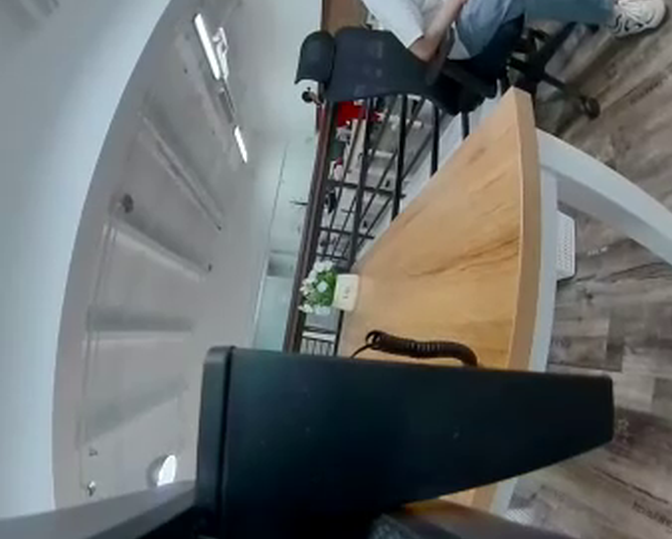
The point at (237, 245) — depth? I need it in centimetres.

The point at (237, 245) sits about 601.5 cm away.

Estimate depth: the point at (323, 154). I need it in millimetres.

I'd say 1460 mm.

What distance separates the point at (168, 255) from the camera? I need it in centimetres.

It's about 445.1 cm away.

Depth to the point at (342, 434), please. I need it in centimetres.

The point at (342, 434) sits about 7.4 cm away.

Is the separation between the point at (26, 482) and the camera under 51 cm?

No

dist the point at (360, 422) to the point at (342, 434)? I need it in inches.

0.2 in

